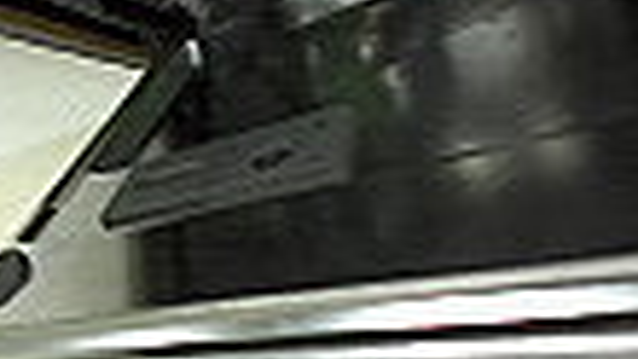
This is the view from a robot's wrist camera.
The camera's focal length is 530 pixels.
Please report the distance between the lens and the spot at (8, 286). ~36.7 centimetres
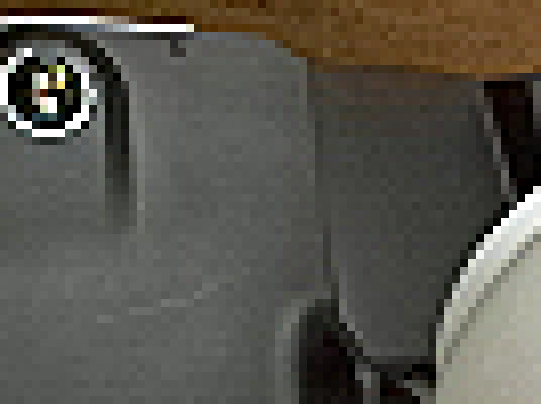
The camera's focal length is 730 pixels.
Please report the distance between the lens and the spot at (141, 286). ~43.2 centimetres
